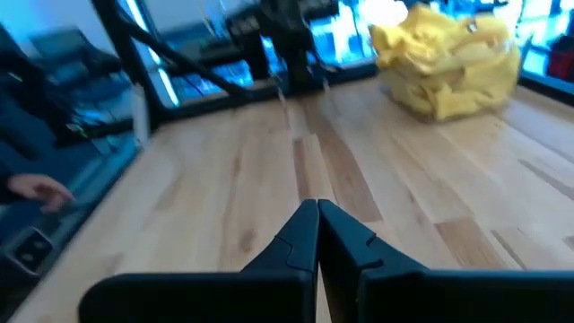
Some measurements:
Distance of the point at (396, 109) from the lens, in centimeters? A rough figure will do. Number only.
53
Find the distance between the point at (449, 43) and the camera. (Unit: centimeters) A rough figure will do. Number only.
45
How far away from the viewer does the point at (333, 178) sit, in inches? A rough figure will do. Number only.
16
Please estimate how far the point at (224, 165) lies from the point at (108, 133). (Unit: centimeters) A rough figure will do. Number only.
44
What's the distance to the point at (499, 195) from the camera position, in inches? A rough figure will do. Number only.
12
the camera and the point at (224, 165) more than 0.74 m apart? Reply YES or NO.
NO.
